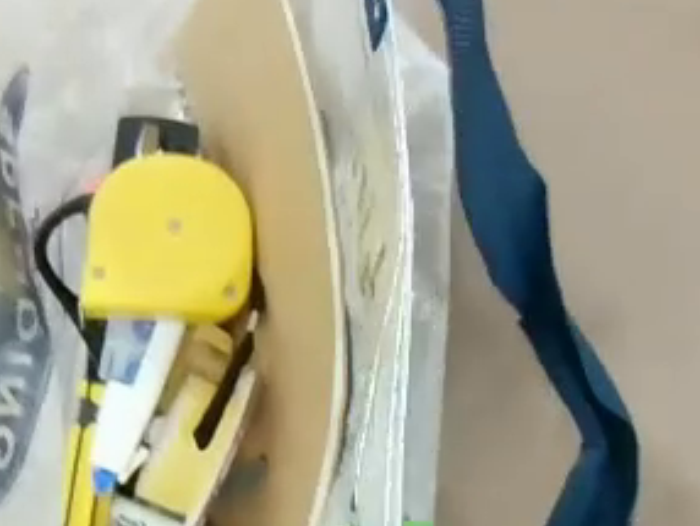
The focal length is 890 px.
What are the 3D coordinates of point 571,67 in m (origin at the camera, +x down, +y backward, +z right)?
(-0.090, -0.393, 0.101)

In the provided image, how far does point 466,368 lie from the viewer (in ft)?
1.163

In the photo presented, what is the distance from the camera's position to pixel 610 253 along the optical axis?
0.365 meters

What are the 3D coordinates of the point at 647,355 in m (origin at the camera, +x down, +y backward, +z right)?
(0.035, -0.349, 0.121)

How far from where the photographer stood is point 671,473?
1.094ft

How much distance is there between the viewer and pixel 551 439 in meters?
0.342

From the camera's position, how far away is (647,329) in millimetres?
353

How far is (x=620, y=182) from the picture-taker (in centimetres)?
37.3

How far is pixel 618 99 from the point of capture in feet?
1.258

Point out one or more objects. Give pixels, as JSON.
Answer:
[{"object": "cardboard sheet", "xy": [287, 245]}]

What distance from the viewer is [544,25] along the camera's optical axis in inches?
15.80
